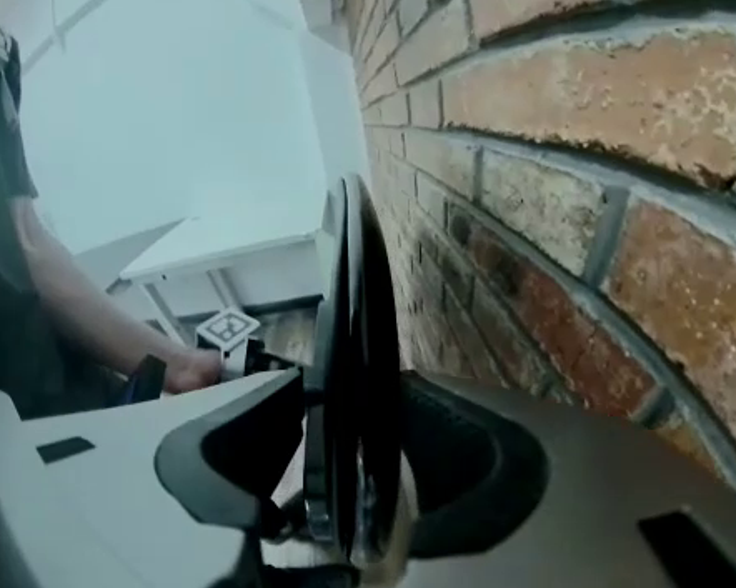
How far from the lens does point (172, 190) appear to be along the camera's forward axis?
1.01m

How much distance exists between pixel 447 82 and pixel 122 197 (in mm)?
1740

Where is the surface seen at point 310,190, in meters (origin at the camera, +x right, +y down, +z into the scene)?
(-0.254, -0.455, 1.027)

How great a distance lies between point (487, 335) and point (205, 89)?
134.7 cm

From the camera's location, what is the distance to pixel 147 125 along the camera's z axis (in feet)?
2.60

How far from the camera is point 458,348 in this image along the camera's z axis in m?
0.32

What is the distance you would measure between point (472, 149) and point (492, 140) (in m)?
0.03

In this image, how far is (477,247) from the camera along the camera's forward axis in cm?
21.1

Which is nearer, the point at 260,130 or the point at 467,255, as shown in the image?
the point at 467,255

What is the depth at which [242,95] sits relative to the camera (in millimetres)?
786

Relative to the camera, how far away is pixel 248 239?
0.71 metres

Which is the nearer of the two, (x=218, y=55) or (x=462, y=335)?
(x=462, y=335)

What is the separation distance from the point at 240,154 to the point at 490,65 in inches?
46.34

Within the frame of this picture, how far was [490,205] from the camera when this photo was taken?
0.562 feet

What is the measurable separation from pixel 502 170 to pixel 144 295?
1.15 m

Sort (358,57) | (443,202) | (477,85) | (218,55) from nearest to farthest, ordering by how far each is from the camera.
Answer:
(477,85) → (443,202) → (358,57) → (218,55)

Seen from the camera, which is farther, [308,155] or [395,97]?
[308,155]

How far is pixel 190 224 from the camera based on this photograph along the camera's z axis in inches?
39.31

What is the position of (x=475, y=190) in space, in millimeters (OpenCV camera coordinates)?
(90, -82, 187)

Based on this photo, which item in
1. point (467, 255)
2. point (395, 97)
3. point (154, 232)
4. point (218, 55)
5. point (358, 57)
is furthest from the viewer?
point (154, 232)

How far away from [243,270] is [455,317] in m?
1.38

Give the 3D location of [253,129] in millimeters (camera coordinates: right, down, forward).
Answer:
(-501, -715, 882)

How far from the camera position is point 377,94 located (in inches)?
18.20
